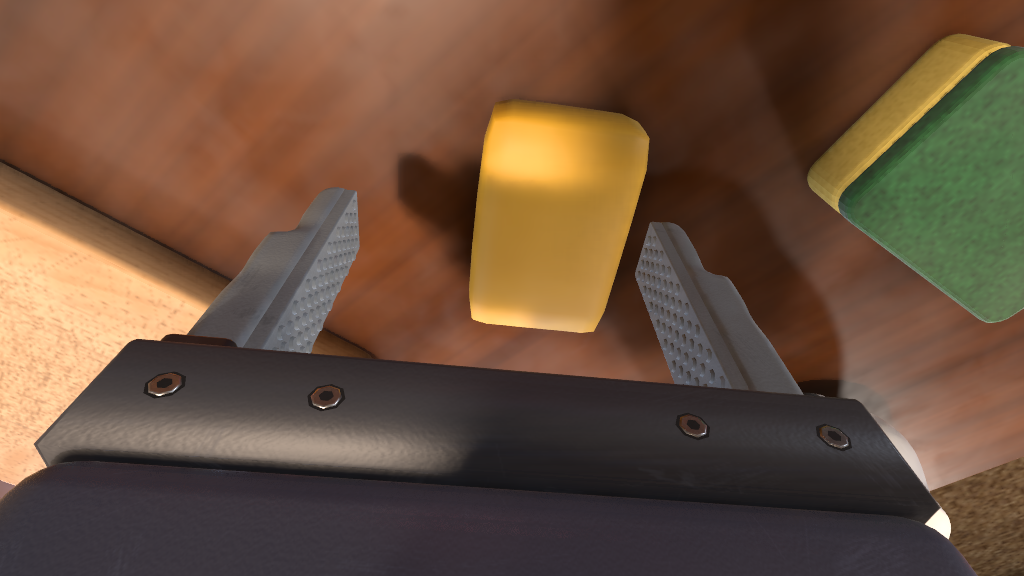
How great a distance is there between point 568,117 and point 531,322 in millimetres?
81

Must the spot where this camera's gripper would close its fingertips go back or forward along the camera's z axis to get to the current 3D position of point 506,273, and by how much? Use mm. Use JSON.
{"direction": "forward", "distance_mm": 33}

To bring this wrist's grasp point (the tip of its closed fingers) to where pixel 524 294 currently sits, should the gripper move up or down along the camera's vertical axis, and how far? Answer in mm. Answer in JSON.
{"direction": "down", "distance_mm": 19}

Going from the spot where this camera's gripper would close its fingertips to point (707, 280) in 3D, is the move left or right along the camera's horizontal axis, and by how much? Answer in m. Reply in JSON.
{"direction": "right", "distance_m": 0.052}

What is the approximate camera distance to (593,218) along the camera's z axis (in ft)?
0.602

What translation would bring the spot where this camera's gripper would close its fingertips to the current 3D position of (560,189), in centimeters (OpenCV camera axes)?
(1.9, -1.7, 1.4)

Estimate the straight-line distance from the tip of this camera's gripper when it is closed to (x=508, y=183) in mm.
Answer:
23

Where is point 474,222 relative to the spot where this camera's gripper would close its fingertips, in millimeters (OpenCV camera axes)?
(-11, -8, 34)

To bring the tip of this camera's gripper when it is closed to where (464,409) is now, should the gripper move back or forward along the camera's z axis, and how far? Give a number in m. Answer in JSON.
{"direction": "back", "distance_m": 0.092}

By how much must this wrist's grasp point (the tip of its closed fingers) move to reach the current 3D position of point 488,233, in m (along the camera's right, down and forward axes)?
(-0.006, -0.003, 0.025)

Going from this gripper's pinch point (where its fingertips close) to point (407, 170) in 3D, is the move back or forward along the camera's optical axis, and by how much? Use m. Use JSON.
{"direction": "forward", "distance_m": 0.041}

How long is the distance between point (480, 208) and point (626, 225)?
0.172 ft

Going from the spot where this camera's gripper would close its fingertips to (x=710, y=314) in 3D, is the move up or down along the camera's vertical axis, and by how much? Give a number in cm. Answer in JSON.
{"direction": "down", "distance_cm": 2.3}

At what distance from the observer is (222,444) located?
0.204 ft

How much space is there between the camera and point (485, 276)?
0.651ft

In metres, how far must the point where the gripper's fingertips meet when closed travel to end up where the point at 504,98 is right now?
0.058

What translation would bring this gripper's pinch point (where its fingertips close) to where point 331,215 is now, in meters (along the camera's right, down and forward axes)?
(-0.045, -0.003, -0.024)

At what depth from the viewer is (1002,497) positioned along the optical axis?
157.9 centimetres

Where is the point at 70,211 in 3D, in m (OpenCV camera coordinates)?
(-0.172, -0.030, 0.204)

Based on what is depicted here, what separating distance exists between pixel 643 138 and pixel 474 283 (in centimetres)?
8.0
